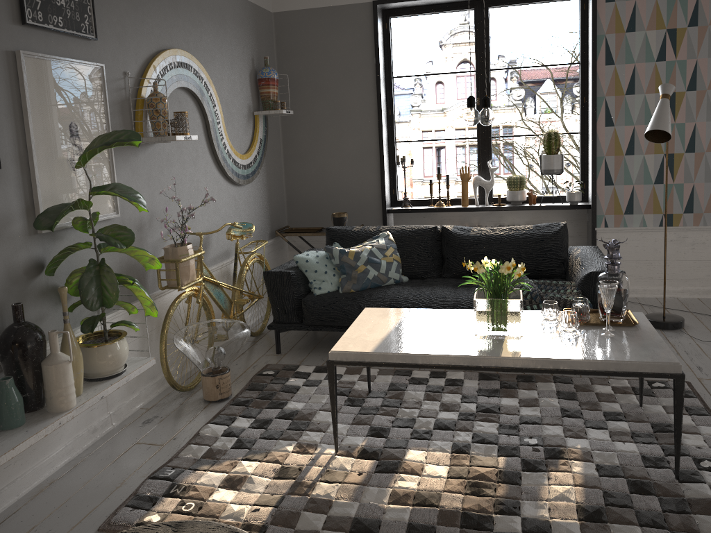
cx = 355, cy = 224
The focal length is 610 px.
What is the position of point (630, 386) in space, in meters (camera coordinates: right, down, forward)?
(1.51, 0.89, 3.38)

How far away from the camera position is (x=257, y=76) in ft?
16.9

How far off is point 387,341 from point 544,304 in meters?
0.82

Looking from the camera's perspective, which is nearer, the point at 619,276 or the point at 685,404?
the point at 619,276

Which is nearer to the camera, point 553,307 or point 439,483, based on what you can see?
point 439,483

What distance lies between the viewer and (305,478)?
8.56 feet

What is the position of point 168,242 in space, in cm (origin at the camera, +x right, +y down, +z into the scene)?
(-117, 11, 383)

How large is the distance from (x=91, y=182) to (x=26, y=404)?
1.12 m

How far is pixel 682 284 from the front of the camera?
510 cm

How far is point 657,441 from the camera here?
2782mm

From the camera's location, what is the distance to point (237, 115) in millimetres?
4833

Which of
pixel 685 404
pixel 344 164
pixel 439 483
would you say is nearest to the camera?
pixel 439 483

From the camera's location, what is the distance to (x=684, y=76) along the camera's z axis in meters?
4.87

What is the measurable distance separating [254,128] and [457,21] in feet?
105

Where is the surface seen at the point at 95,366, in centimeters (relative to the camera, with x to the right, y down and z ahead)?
(-119, 65, 280)

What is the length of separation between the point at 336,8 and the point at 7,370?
4.08m

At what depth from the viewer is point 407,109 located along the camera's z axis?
36.1 m

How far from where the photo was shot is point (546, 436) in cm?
287

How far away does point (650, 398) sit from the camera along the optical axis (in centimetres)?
322

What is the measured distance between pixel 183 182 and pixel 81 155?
48.3 inches

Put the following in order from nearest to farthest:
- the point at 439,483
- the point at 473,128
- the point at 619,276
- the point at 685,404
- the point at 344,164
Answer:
1. the point at 439,483
2. the point at 619,276
3. the point at 685,404
4. the point at 344,164
5. the point at 473,128

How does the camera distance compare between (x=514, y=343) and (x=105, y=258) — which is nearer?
(x=514, y=343)

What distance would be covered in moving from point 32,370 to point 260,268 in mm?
2787
